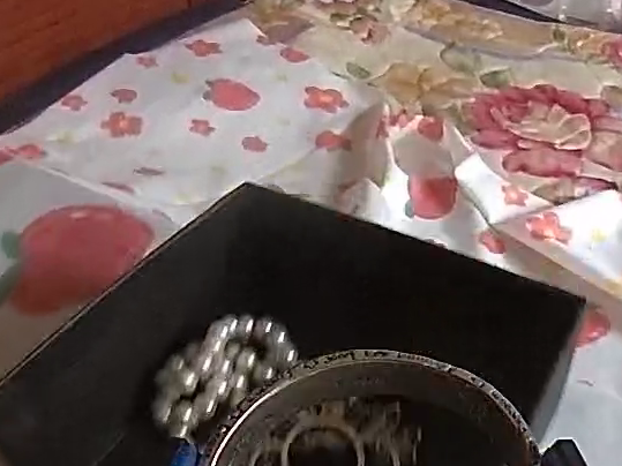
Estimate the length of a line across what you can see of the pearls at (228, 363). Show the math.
True size ≈ 5.4 cm
Opposite edges: (152, 418), (281, 326)
Apparent size = sqrt((281 - 152)^2 + (418 - 326)^2) = 158 px
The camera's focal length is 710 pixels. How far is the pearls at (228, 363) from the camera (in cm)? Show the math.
Depth = focal length * true size / apparent size = 710 * 5.4 / 158 = 24.3 cm
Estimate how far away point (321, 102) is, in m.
0.995
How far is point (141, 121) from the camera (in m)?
0.843
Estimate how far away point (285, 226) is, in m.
0.244
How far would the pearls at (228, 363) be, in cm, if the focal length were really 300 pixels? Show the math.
Depth = focal length * true size / apparent size = 300 * 5.4 / 158 = 10.3 cm
